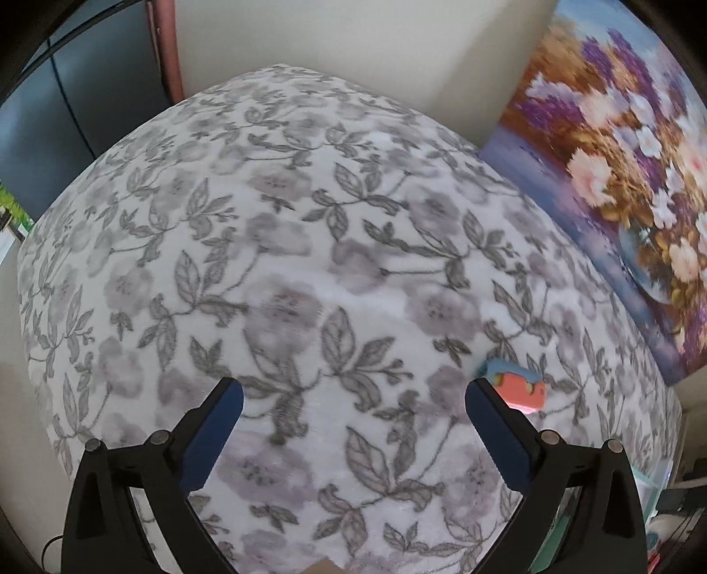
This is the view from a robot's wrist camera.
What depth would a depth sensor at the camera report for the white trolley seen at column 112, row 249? I don't see the white trolley anywhere in the frame.
How much distance separates the camera from the bedspread seen at column 287, row 247? 9.2 inches.
